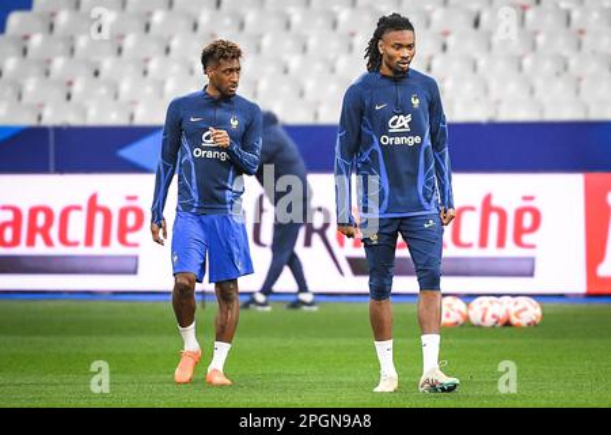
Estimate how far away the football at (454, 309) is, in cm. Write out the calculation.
Edge pixels: (453, 296), (453, 326)
True size ≈ 33.1 cm
Size in pixels = 326 − 296 = 30 px
Focal length ≈ 1540 px
Distance from the camera = focal length × true size / size in pixels = 1540 × 33.1 / 30 = 1699.1 cm
